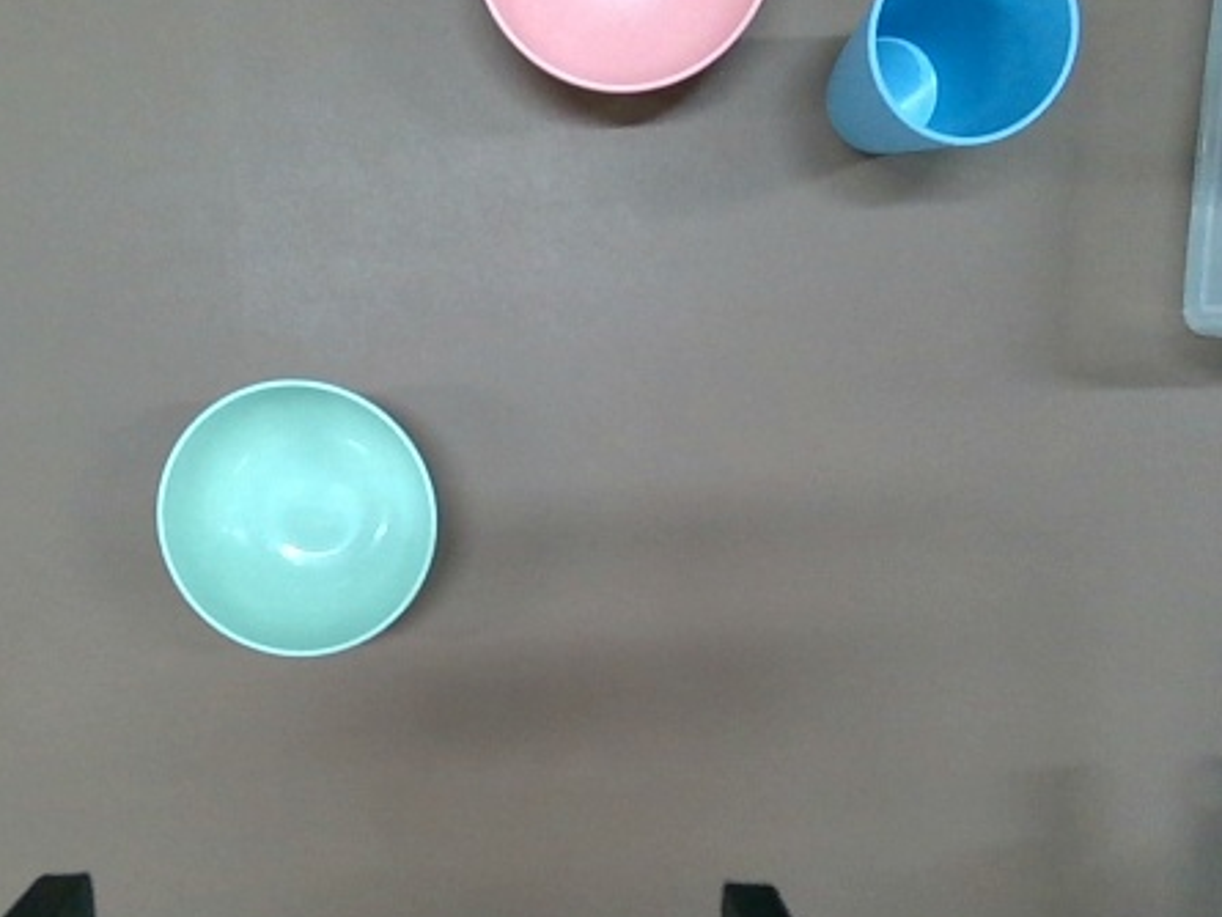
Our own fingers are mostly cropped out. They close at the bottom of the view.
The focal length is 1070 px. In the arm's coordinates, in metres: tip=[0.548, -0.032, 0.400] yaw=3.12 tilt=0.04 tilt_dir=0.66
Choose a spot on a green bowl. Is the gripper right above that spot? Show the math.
Green bowl: pixel (295, 492)
Going straight down, the gripper lands at: (481, 524)
Gap right in the picture ≈ -0.097 m
Gap up in the picture ≈ 0.019 m
Picture right, in the arm's axes = (cos(yaw), sin(yaw)) = (cos(3.12), sin(3.12)) = (-1.000, 0.022)
Picture up, in the arm's axes = (-sin(yaw), cos(yaw)) = (-0.022, -1.000)
Move = gap right × picture right + gap up × picture up = -0.097 × (-1.000, 0.022) + 0.019 × (-0.022, -1.000) = (0.097, -0.021) m
Target = tip + move = (0.548, -0.032) + (0.097, -0.021) = (0.645, -0.053) m
Distance to move = √(0.097² + (-0.021)²) = 0.099 m
Lined up (within 0.02 m)? 0.099 ≥ 0.02, so no
